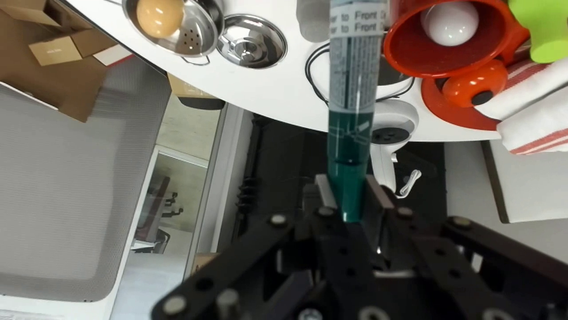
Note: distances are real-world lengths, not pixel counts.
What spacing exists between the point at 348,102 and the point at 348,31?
2.7cm

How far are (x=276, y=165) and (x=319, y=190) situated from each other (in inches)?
30.48

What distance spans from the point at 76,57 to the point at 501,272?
71.7cm

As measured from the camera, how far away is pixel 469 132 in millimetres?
510

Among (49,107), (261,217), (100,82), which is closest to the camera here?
(49,107)

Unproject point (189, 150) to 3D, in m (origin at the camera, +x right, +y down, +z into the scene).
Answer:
(-0.844, -0.094, 2.924)

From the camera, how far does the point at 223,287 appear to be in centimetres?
8.7

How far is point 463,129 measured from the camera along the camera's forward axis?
502mm

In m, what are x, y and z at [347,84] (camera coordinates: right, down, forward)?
(0.025, -0.030, 0.130)

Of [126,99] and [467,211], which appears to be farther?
[467,211]

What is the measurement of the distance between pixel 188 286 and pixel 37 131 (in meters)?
0.79

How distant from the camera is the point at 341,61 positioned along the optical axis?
0.13m

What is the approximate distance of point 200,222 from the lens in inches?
41.35

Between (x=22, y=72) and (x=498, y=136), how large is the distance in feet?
2.81

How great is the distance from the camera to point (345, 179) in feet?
0.49

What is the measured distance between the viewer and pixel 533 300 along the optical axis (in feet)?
0.32

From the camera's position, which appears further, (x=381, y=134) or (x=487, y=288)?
(x=381, y=134)

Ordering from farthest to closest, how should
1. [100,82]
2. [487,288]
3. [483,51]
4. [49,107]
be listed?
[100,82] → [49,107] → [483,51] → [487,288]

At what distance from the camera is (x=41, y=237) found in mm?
655

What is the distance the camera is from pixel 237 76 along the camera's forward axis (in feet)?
1.56

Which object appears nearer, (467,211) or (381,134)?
(381,134)

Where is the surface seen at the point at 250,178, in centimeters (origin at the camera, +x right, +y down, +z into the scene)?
(-10.4, 5.5, 101.5)

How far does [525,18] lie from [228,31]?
293 mm
